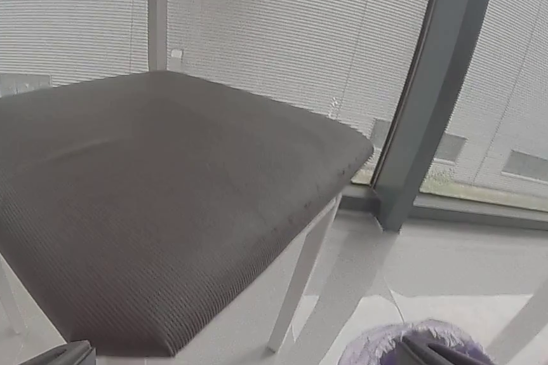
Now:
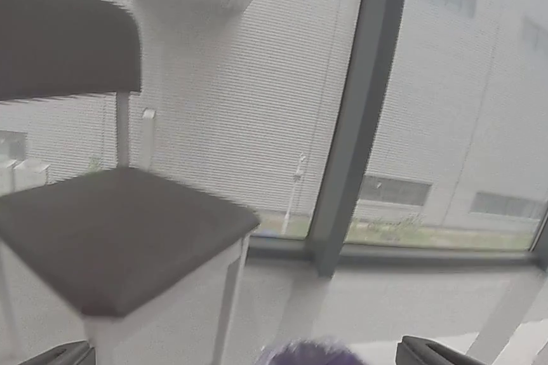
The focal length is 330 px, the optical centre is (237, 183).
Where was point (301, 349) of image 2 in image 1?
[409, 340]
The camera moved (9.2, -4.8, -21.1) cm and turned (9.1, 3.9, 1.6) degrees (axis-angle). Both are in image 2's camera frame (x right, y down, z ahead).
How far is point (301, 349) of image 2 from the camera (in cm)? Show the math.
Same point in image 1: (409, 340)
Lens distortion: too large to triangulate
Depth by eye ≈ 57.6 cm
